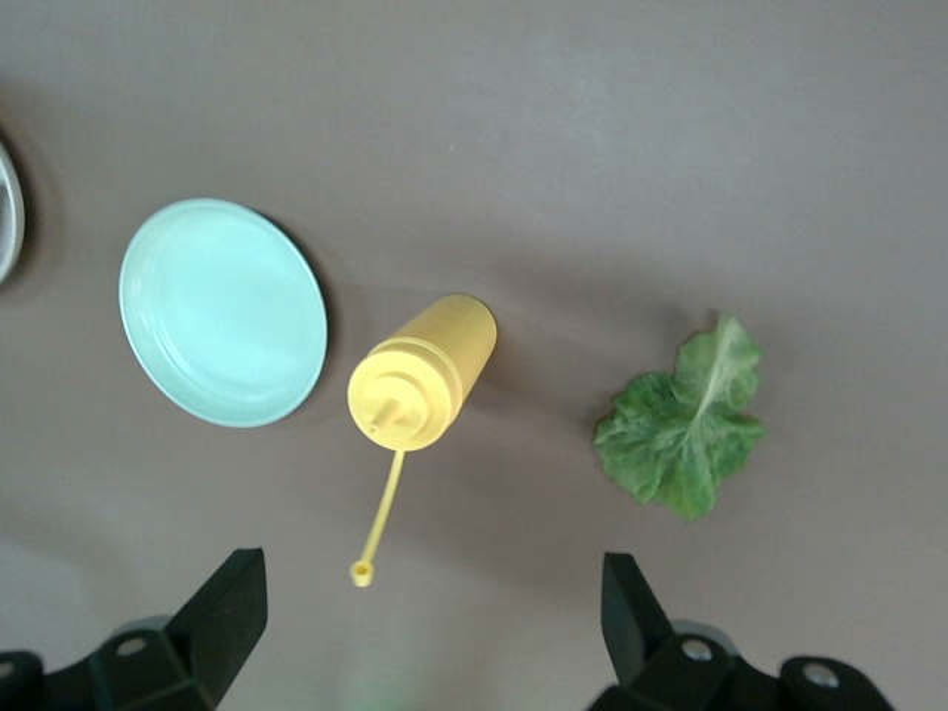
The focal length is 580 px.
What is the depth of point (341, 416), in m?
0.52
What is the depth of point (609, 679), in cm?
54.3
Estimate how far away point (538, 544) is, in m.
0.52
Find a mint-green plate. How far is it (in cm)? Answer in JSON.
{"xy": [222, 304], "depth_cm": 50.6}
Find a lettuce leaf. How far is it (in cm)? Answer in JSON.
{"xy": [676, 436], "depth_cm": 44.5}
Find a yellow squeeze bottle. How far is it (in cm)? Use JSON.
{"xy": [409, 388], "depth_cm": 31.0}
